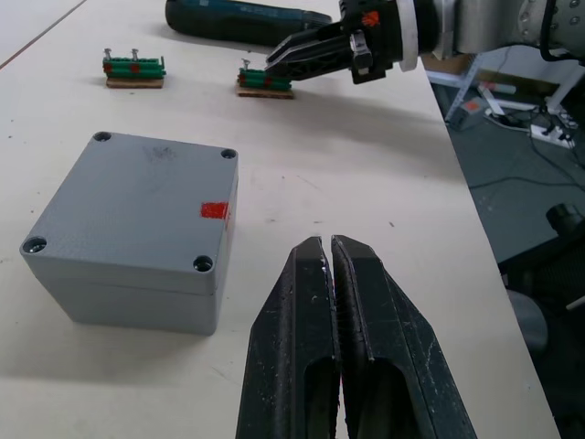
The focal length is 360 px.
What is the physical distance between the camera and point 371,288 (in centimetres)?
7.1

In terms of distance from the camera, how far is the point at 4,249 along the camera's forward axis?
185 millimetres

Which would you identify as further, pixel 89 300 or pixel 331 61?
pixel 331 61

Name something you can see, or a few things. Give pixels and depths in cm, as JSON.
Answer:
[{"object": "lid", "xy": [136, 197], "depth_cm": 15.3}]

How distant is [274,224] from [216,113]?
0.120 m

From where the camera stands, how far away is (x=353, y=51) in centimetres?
27.8

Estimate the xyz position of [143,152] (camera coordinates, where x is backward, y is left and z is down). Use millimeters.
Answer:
(-171, 72, -31)

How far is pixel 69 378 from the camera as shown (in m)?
0.151

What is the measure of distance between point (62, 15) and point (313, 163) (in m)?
0.304

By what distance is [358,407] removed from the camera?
0.210 ft

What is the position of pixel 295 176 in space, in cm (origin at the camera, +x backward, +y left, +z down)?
(-25.8, -0.1, -2.9)

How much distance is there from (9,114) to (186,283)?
218 mm

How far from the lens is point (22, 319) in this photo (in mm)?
164

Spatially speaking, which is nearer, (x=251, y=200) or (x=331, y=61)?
(x=251, y=200)

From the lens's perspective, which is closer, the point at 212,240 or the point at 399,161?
the point at 212,240

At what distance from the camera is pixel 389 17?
26.9 centimetres

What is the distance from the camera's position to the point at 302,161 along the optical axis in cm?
27.0

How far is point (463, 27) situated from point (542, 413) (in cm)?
26.8
